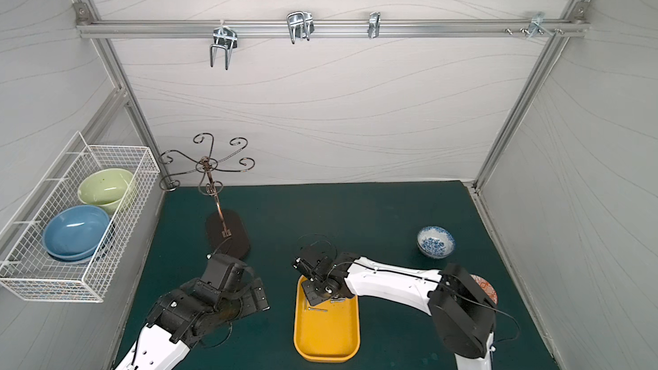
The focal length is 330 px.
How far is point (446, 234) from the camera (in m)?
1.04
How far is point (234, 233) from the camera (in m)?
1.07
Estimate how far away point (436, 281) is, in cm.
51.9
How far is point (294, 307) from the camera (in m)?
0.86
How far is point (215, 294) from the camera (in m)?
0.54
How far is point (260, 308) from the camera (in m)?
0.67
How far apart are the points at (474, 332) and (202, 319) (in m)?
0.41
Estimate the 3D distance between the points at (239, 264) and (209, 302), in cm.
8.0
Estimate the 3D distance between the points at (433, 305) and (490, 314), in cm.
11.2
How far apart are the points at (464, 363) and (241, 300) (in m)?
0.43
